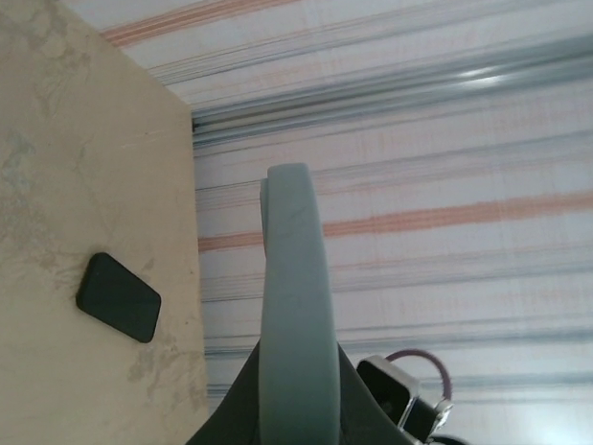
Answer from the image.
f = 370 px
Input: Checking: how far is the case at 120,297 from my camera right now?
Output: Its depth is about 47.4cm.
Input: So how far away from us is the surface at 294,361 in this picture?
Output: Estimated at 6.2cm.
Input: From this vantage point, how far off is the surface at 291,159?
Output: It's about 75.3cm away.
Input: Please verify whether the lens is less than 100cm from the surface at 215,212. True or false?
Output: True.
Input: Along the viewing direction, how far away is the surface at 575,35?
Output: Somewhere near 62.1cm.
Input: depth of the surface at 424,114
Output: Close to 72.5cm.
